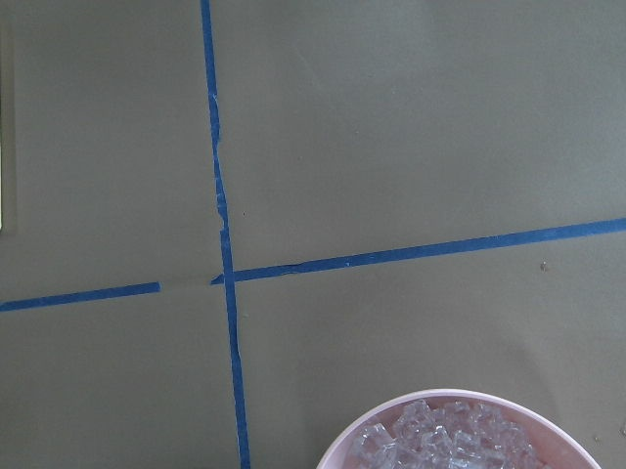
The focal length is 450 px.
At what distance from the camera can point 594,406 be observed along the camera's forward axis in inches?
13.78

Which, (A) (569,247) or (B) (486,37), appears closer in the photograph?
(A) (569,247)

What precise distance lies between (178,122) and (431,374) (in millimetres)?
337

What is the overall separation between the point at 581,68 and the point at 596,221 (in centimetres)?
12.9

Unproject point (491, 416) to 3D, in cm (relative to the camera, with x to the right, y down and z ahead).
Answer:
(12.8, 13.3, 32.7)

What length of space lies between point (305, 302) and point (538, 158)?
0.233 m

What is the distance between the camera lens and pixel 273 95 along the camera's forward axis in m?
0.435

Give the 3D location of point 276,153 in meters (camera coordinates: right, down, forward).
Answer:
(-0.036, -0.075, 0.428)

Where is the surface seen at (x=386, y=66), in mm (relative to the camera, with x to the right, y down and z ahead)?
(66, -152, 413)

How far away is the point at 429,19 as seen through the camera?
408 millimetres

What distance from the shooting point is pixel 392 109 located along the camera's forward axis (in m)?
0.408

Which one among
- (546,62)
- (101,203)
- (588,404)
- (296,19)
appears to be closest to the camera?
(588,404)

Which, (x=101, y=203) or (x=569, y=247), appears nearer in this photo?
(x=569, y=247)

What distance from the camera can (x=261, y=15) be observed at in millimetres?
446

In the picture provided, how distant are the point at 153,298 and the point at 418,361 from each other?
25.6 cm

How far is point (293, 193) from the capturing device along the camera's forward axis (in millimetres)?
421

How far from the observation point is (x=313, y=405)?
0.398 metres

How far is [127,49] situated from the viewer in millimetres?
477

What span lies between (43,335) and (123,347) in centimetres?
9.5

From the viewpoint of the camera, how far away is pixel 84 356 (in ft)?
1.486

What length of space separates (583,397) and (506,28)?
1.024 feet

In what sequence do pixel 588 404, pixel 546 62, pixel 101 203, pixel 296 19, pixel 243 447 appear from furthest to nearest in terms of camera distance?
1. pixel 101 203
2. pixel 296 19
3. pixel 243 447
4. pixel 546 62
5. pixel 588 404
